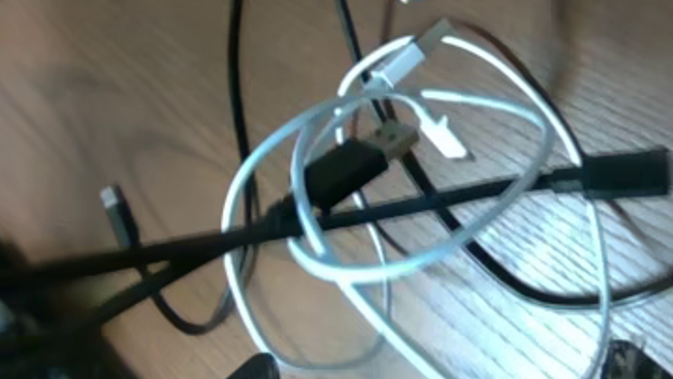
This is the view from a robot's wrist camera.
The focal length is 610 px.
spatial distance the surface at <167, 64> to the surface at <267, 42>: 8 cm
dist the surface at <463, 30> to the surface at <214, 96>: 16 cm
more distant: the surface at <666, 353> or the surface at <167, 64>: the surface at <167, 64>
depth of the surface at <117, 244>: 43 cm
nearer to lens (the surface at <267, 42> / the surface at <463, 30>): the surface at <463, 30>
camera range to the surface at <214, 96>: 34 cm
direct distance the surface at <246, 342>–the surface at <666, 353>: 23 cm
